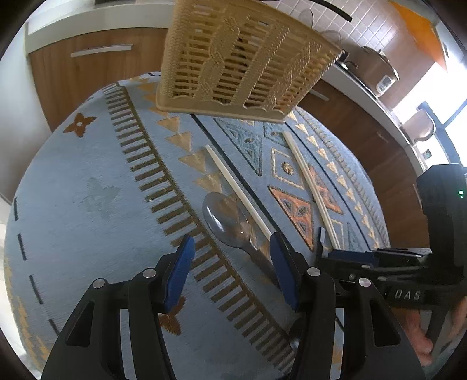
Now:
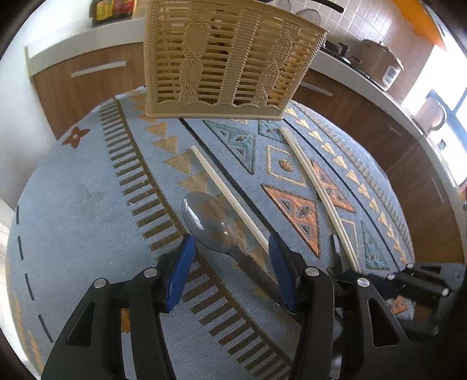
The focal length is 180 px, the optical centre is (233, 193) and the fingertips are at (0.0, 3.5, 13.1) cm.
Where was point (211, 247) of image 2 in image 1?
[227, 242]
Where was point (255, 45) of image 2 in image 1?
[276, 55]
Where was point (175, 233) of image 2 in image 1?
[195, 229]
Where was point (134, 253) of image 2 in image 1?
[157, 250]
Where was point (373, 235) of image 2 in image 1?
[356, 235]
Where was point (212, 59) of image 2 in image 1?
[234, 62]
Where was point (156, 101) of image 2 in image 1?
[171, 95]
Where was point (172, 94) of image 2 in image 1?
[187, 90]
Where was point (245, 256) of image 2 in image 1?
[255, 250]
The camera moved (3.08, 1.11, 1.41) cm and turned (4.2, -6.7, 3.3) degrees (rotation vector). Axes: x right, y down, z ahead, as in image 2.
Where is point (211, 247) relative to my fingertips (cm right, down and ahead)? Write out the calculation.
In image 1: (227, 242)
Lens distortion: small
Without the rotation = (227, 242) rotated by (-4.2, 6.7, -3.3) degrees = (251, 256)
Disparity in x = 251 - 211 = 40 px
Pixels from centre = 251 - 233 = 18 px
Depth = (focal length · move right - pixels from centre · move ahead) / disparity = (180 · 3.08 - 18 · 1.41) / 40 = (554.4 - 25.38) / 40 = 529.02 / 40 = 13.2 cm
Right of the camera ≈ -1.7 cm
Down from the camera ≈ 4.1 cm
From the fingertips = (right, down, depth) - fingertips = (-1.7, 4.1, 13.2) - (0.0, 3.5, 13.1) = (-1.7, 0.6, 0.1) cm
Is that point where the fingertips would close? yes
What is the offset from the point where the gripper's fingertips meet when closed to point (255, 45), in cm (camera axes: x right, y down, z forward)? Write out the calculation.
In image 1: (276, 55)
Lens distortion: too large to triangulate
Depth by eye ≈ 12.5 cm
Right of the camera ≈ 2.1 cm
Down from the camera ≈ -14.0 cm
From the fingertips = (right, down, depth) - fingertips = (2.1, -14.0, 12.5) - (0.0, 3.5, 13.1) = (2.1, -17.5, -0.6) cm
Is that point where the fingertips would close? no
